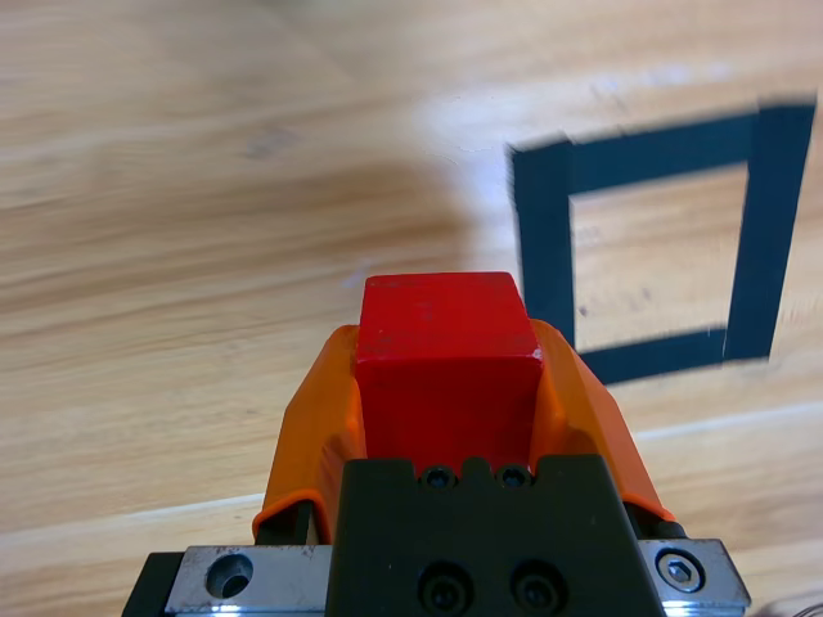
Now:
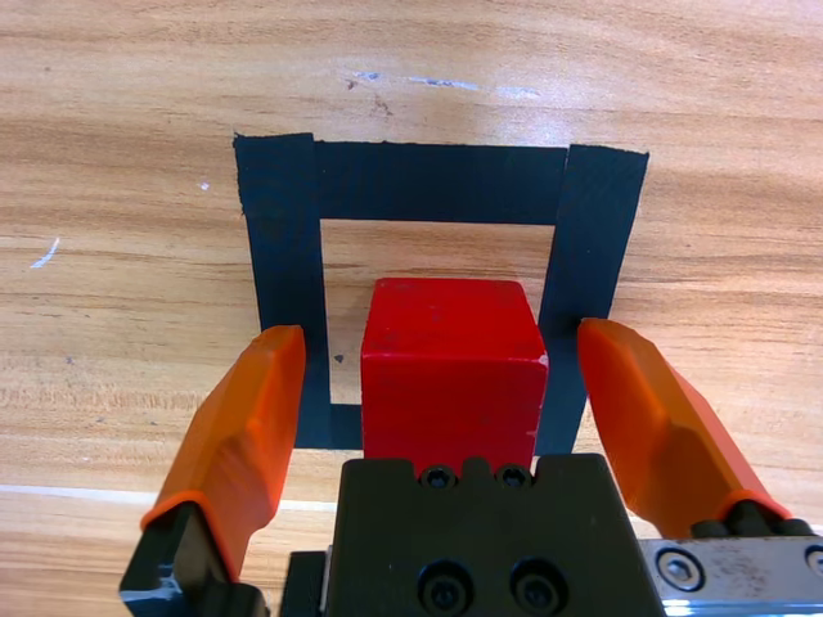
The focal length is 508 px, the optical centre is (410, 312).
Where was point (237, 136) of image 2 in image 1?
[515, 153]
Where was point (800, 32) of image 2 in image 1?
out of view
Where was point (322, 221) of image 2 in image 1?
[573, 203]
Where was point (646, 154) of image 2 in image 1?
[817, 100]
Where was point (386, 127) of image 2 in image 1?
[623, 121]
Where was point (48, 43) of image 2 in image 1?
[376, 109]
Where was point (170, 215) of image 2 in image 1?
[456, 221]
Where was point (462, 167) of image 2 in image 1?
[679, 140]
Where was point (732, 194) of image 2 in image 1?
out of view
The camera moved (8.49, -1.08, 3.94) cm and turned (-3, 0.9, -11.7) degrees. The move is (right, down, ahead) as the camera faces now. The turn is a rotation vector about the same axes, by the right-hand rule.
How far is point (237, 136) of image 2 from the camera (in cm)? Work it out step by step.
In image 1: (515, 153)
Lens distortion: small
With the camera's turn undone = (515, 153) rotated by (3, -0.9, 11.7) degrees = (542, 148)
Shift in x = 542 - 237 = 305 px
Pixels from centre = 542 - 410 = 132 px
Depth = (focal length · move right - pixels from centre · move ahead) / shift = (508 · 8.49 - 132 · 3.94) / 305 = (4312.92 - 520.08) / 305 = 3792.84 / 305 = 12.4 cm
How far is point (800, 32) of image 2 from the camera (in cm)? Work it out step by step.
In image 1: out of view, so can't triangulate
Depth ≈ 11.0 cm
